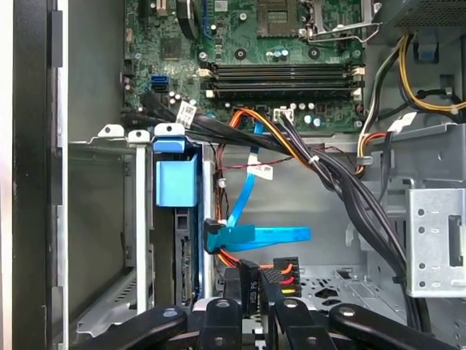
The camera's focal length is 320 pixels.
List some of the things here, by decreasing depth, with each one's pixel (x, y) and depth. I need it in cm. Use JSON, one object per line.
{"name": "yellow cable", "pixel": [276, 132], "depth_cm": 27.1}
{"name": "black cable bundle", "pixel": [204, 128], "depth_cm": 25.9}
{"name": "black cable bundle", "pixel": [366, 213], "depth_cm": 22.0}
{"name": "silver metal bracket", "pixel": [115, 307], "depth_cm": 21.9}
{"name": "silver metal bracket", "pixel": [110, 131], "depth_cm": 18.6}
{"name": "silver metal bracket", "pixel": [139, 139], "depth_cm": 18.3}
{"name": "silver metal bracket", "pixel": [172, 129], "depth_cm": 18.2}

